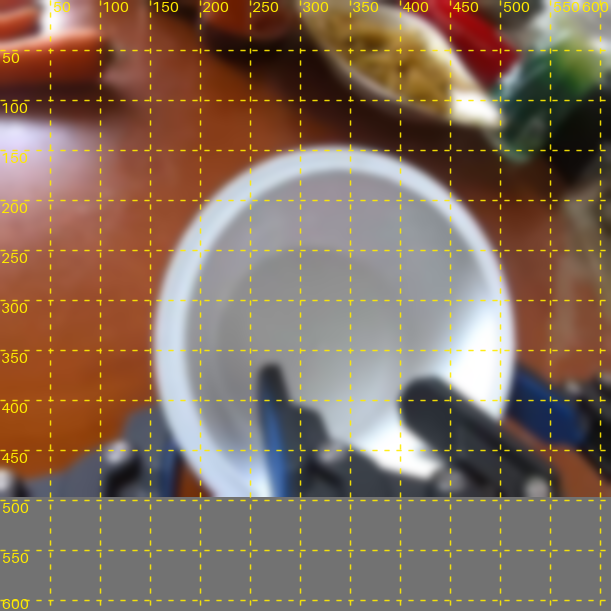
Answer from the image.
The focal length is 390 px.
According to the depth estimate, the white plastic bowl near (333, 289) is 140 mm from the camera.
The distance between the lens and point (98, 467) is 62 mm.
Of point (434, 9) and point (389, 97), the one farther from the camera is point (434, 9).
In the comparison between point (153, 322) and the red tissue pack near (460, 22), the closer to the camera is point (153, 322).
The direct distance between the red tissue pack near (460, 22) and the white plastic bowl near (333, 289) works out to 329 mm.
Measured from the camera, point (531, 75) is 262 mm away.
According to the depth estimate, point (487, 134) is 320 mm from the camera.
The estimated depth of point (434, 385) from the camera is 100 mm.
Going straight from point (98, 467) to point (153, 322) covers 81 mm.
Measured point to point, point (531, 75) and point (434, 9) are 123 mm apart.
